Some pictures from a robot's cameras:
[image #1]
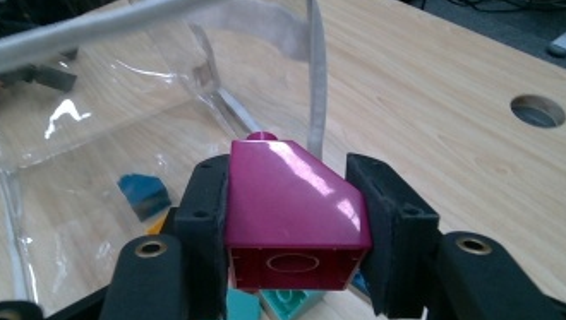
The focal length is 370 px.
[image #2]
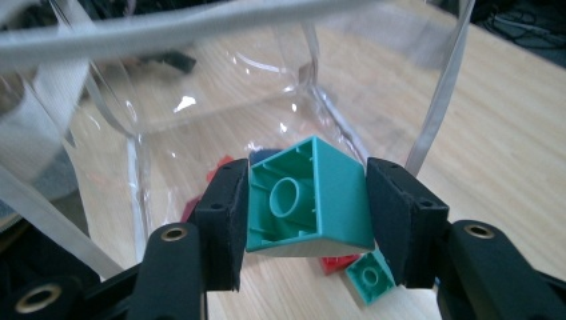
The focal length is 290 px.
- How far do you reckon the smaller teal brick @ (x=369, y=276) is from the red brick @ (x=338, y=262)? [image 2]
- approx 1.0 in
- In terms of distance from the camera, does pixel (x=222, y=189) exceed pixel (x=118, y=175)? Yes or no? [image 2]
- No
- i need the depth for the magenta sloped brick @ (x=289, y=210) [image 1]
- The camera is 3.6 in from the magenta sloped brick @ (x=289, y=210).
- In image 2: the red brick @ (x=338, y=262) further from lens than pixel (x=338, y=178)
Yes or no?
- Yes
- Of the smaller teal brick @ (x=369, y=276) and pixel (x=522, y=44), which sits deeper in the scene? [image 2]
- That would be pixel (x=522, y=44).
